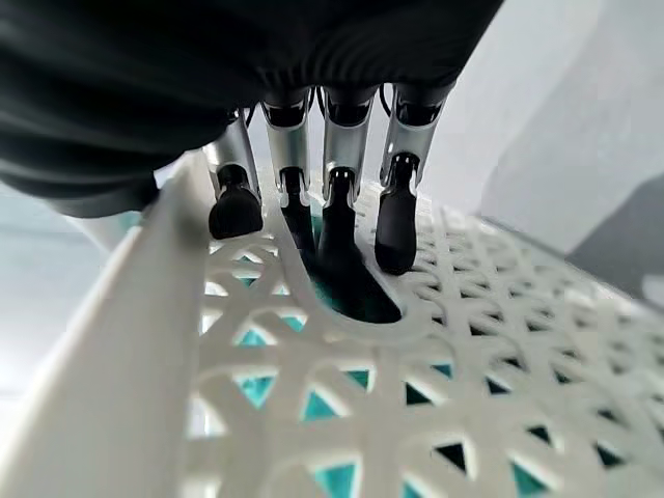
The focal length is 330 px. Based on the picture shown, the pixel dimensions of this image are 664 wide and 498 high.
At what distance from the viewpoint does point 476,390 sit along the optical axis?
0.284ft

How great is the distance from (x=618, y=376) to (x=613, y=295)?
8.1 centimetres

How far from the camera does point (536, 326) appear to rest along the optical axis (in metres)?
0.11

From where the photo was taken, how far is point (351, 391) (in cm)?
7.8

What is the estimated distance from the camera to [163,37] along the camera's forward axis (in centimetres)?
4.9

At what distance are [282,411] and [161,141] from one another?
0.06 metres

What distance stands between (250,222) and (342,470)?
73 millimetres

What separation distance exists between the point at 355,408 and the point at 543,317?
76mm

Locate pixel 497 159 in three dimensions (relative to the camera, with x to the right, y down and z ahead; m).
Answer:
(0.151, -0.088, 0.273)

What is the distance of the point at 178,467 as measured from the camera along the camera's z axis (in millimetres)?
67

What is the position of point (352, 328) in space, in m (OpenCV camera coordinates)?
(0.009, 0.017, 0.087)

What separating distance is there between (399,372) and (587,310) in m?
0.08

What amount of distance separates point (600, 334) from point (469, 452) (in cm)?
6.4

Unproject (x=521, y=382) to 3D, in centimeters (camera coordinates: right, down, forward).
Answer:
(5.1, 2.9, 8.2)

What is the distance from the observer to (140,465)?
63mm

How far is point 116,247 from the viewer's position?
0.364ft

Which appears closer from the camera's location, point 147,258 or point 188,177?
point 147,258

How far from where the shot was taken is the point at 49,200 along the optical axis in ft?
0.28

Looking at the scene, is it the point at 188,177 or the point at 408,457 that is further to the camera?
the point at 188,177

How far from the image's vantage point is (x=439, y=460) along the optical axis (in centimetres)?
7.5

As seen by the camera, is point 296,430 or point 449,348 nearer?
point 296,430
